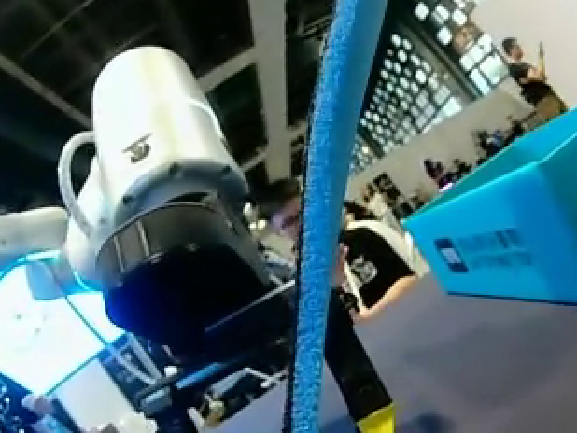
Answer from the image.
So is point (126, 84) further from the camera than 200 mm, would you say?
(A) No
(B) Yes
B
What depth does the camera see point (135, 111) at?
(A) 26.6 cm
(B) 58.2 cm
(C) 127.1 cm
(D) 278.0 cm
A
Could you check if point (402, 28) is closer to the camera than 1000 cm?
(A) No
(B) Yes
B
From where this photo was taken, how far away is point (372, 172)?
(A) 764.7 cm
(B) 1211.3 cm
A
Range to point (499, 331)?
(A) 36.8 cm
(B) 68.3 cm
A
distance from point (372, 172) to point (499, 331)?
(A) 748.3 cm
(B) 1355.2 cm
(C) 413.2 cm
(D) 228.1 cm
A
